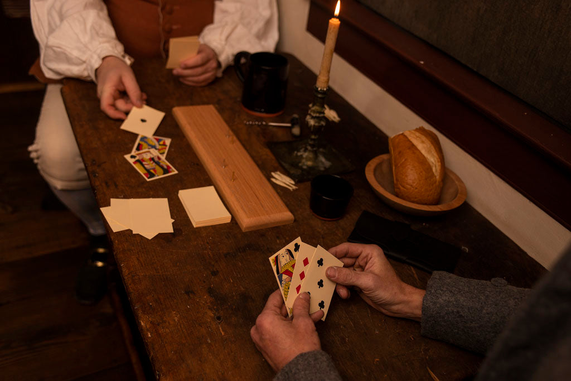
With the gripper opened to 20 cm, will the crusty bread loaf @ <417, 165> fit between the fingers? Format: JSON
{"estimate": true}

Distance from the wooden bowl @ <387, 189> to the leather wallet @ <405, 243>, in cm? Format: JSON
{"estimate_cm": 14.6}

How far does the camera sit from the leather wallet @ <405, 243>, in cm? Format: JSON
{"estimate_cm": 102.6}

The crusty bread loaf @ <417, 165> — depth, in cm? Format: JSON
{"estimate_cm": 106.9}

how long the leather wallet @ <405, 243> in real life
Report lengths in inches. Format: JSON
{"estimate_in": 6.8}

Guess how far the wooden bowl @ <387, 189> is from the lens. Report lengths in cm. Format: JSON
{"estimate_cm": 114.3}

